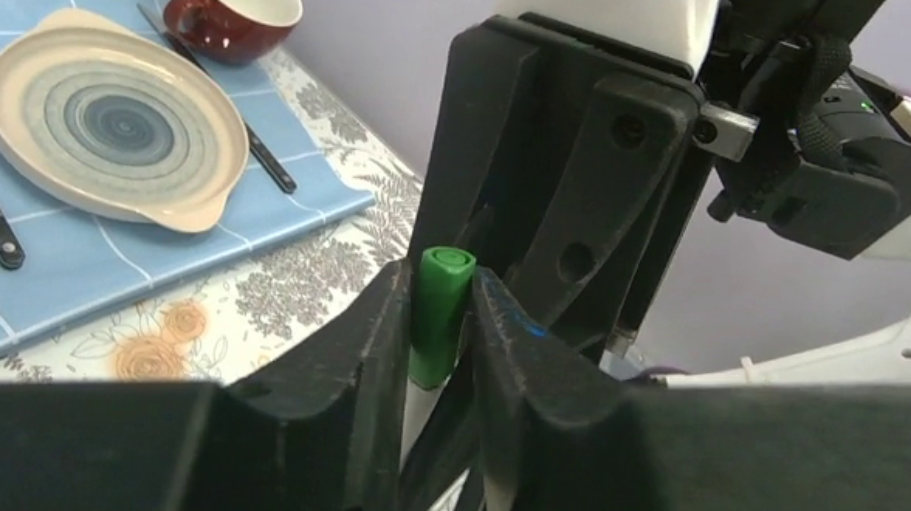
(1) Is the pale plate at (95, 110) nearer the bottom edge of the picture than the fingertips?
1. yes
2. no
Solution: 2.
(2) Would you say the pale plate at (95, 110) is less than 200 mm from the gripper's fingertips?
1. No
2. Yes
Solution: 1.
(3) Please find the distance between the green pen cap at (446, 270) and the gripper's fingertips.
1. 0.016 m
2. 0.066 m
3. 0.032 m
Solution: 1.
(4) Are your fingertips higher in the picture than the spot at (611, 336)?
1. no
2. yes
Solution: 2.
